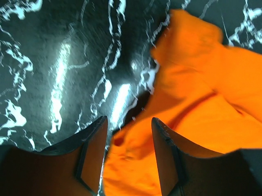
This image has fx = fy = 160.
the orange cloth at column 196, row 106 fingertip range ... 13 cm.
